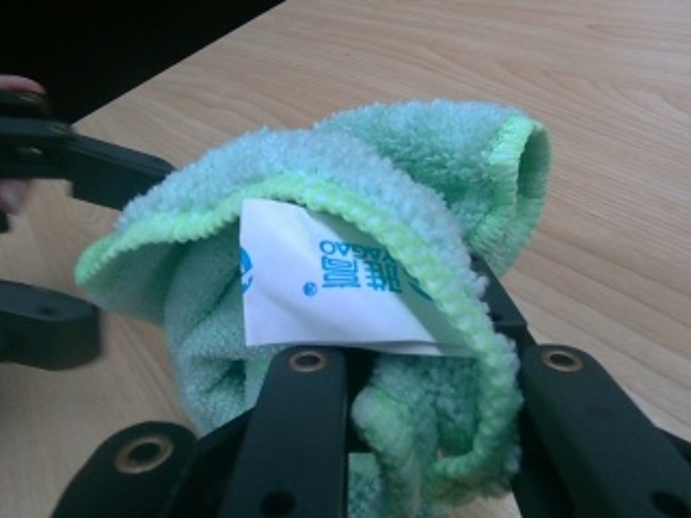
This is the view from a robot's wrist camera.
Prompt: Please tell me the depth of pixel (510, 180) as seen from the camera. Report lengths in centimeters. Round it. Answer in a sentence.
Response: The estimated depth of pixel (510, 180) from the camera is 9 centimeters.

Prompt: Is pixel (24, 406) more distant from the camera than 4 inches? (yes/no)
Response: Yes.

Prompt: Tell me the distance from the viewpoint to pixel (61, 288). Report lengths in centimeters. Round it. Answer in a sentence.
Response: Relative to the camera, pixel (61, 288) sits at a depth of 26 centimeters.

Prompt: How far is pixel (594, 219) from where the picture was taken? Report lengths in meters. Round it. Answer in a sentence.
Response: Seen from the camera, pixel (594, 219) lies at a depth of 0.18 meters.

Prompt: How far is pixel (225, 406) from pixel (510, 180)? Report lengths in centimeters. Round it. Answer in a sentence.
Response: The estimated distance from pixel (510, 180) to pixel (225, 406) is 7 centimeters.

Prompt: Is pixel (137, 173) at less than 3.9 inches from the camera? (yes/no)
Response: No.

